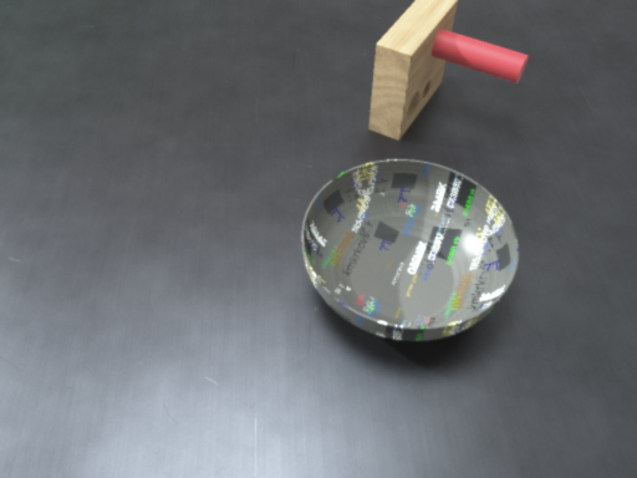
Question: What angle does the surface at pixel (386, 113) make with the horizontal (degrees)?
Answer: 90 degrees

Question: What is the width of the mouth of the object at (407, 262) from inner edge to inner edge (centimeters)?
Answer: 12.0 cm

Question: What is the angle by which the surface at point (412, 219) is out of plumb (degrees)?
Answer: 57 degrees

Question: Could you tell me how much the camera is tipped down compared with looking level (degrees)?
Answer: 52 degrees

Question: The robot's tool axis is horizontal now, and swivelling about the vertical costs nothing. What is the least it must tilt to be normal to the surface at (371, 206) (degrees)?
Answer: 47 degrees

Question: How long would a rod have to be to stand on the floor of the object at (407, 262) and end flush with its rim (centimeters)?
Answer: 4.0 cm

